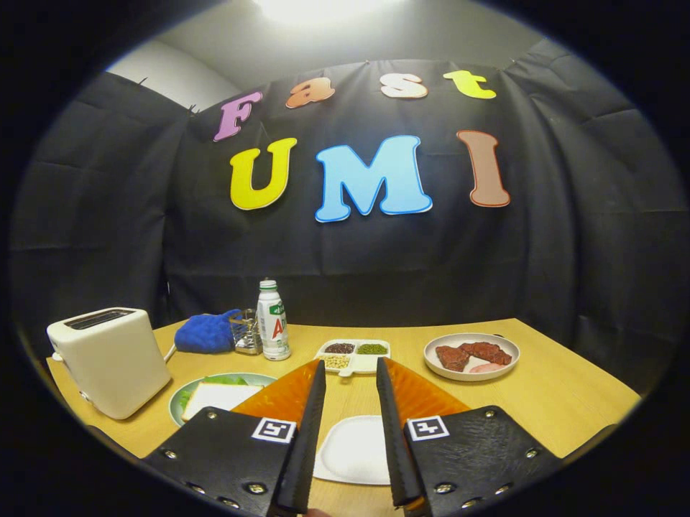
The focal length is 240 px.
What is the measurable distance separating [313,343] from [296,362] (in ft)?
0.39

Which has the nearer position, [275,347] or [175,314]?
[275,347]

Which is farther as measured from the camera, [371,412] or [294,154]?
[294,154]

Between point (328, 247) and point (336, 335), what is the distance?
0.30 m

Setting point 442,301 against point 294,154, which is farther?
point 294,154

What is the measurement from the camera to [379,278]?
0.69m

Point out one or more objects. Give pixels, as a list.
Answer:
- light wooden table [555,402]

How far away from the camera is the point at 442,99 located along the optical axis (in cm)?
61.8

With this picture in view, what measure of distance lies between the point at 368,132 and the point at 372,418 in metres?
0.87

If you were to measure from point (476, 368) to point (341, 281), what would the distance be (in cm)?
48.0

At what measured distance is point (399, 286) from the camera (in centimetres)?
67.7

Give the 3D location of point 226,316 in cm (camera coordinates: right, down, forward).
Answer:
(-33.2, 18.1, 58.1)

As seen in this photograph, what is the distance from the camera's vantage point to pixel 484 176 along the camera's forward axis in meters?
0.59

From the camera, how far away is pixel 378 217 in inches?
26.85

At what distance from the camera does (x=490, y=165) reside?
586 mm

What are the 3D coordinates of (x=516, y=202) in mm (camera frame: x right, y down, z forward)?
(529, -210, 572)

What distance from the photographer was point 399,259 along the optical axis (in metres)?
0.67

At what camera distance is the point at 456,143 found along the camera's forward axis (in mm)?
613
